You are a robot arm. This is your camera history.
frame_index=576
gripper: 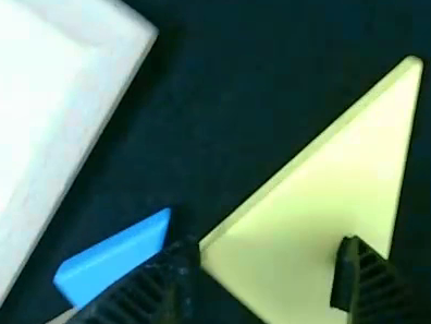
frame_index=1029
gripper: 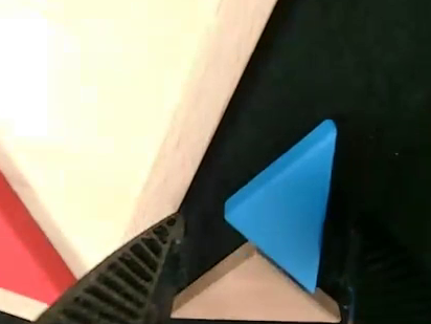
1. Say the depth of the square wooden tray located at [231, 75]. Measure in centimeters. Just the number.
10.5
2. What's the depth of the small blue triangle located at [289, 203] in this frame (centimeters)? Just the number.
11.4
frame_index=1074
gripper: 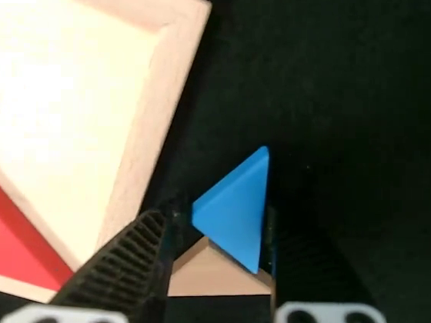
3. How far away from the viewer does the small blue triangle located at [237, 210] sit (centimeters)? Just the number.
10.9
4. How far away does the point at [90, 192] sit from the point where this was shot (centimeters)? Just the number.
11.6
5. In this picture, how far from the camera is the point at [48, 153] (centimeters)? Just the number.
11.0
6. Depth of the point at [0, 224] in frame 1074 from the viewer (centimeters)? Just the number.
11.7
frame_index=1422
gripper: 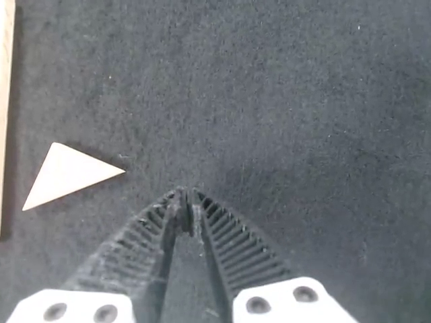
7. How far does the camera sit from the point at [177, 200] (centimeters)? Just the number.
12.1
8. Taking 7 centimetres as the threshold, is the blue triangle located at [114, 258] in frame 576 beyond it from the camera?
Yes.
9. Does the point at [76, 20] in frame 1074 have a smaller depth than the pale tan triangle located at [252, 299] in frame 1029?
Yes.
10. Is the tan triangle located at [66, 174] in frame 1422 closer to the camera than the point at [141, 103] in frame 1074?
No.
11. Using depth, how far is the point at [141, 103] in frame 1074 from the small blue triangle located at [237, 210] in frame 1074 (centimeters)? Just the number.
4.3
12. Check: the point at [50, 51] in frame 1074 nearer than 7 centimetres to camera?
No.
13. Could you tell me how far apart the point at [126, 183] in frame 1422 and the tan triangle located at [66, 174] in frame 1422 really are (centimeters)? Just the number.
2.8
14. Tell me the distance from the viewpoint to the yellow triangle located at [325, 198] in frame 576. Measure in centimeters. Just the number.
12.7
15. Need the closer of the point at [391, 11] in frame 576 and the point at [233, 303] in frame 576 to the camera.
point at [391, 11] in frame 576
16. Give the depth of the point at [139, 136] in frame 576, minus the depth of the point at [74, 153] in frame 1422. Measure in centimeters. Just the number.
-2.7
